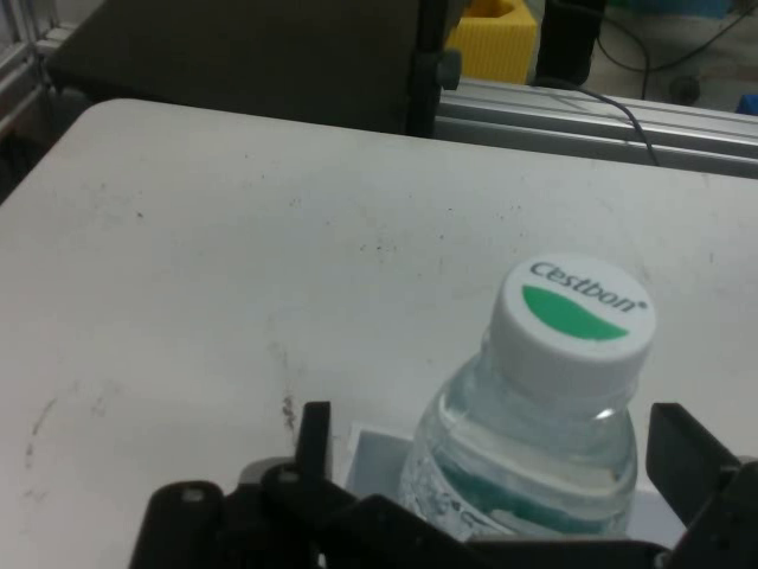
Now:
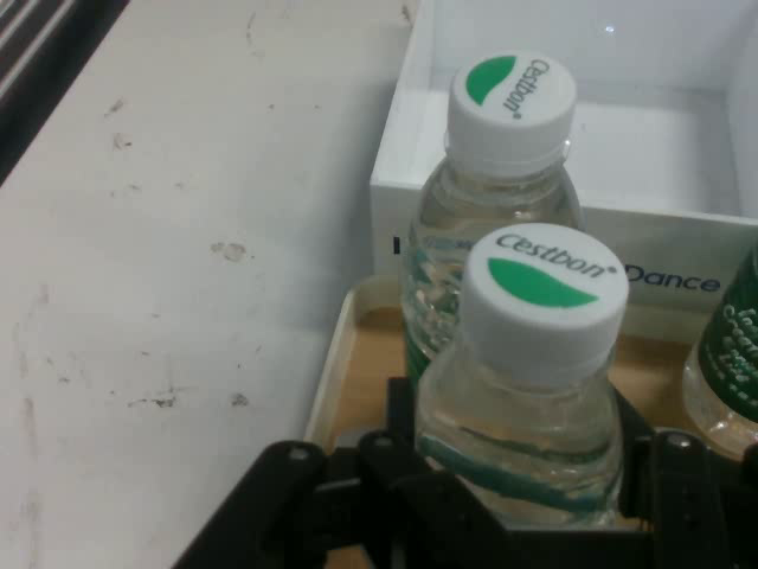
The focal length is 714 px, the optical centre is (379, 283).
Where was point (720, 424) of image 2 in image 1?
out of view
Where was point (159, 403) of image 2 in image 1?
out of view
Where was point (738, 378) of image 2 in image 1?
out of view
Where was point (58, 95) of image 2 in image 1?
out of view
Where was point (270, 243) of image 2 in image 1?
out of view
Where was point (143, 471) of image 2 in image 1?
out of view
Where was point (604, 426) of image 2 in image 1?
moved
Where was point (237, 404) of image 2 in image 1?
out of view
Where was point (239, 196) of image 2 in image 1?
out of view
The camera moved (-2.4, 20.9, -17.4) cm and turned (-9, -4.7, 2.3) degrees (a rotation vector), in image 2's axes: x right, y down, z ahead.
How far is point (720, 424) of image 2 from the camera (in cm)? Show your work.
Match in image 1: out of view, so can't triangulate
Estimated depth ≈ 28.9 cm
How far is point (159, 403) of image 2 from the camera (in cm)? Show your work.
Match in image 1: out of view, so can't triangulate
Estimated depth ≈ 33.7 cm
